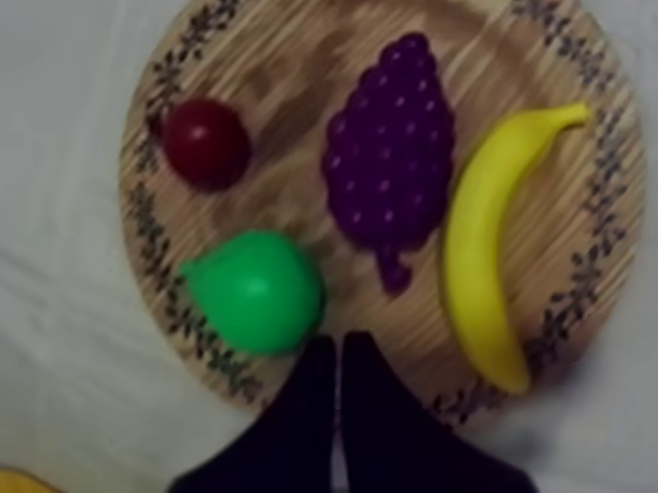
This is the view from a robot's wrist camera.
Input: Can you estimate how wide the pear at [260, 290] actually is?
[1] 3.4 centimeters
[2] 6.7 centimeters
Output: 2
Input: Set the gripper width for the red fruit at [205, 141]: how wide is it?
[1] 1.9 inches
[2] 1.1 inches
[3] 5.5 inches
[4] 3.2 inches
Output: 1
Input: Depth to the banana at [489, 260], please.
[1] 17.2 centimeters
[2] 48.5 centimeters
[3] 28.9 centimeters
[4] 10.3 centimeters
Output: 3
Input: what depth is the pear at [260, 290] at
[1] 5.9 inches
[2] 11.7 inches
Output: 2
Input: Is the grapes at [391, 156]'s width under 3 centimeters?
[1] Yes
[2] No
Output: 2
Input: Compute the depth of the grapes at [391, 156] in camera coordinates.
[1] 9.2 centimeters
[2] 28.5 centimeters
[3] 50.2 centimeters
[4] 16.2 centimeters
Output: 2
